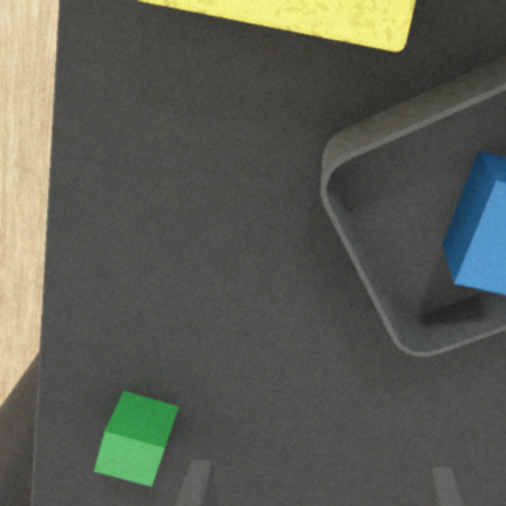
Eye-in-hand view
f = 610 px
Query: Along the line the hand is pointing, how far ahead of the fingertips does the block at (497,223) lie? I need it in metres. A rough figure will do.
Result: about 0.16 metres
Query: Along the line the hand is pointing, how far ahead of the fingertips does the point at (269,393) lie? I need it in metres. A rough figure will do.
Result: about 0.21 metres
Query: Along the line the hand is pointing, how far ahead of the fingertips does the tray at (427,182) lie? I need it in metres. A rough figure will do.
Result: about 0.21 metres
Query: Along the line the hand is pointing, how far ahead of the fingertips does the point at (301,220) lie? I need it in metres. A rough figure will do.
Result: about 0.21 metres
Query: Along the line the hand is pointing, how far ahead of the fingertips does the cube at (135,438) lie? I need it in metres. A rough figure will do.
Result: about 0.18 metres
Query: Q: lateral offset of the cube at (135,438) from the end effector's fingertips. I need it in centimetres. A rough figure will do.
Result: 11 centimetres left
